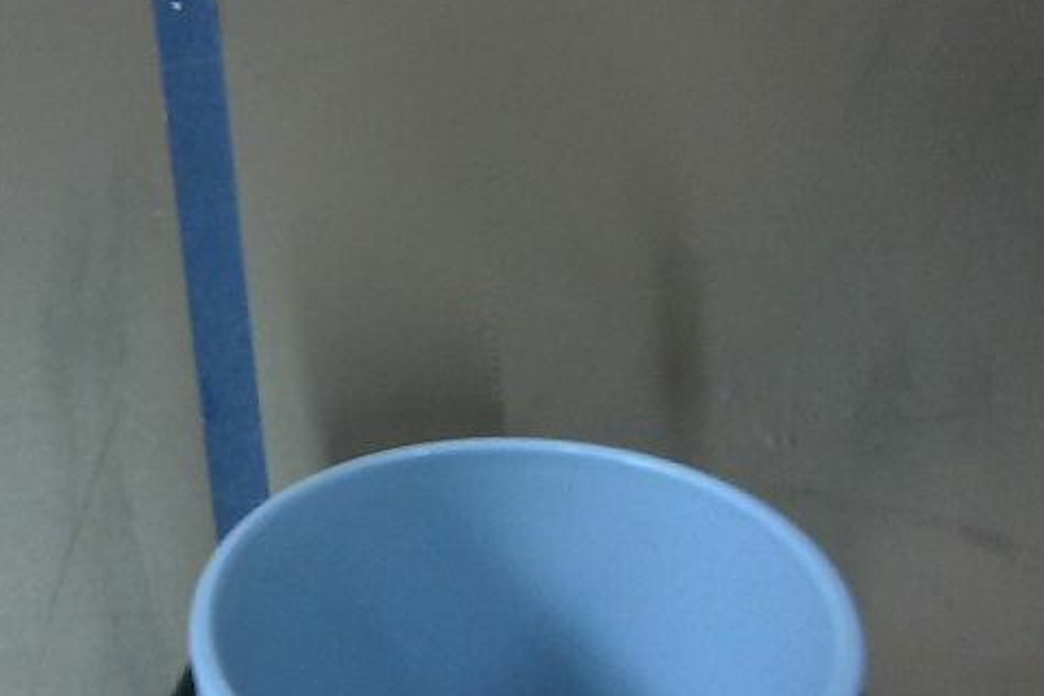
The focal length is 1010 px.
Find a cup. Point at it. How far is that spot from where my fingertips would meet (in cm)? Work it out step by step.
Where the fingertips would meet: pixel (501, 684), depth ≈ 16.0 cm
Cup: pixel (496, 638), depth ≈ 16.1 cm
Ahead = object depth - fingertip depth = 16.1 - 16.0 = 0.1 cm
Right of the fingertips ≈ -0.1 cm
Down from the fingertips ≈ -0.7 cm
Distance = sqrt(ahead^2 + right^2 + down^2) = sqrt(0.1^2 + (-0.1)^2 + (-0.7)^2) = 0.7 cm
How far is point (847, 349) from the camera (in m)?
0.17
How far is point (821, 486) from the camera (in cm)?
17.6
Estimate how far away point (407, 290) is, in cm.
16.8
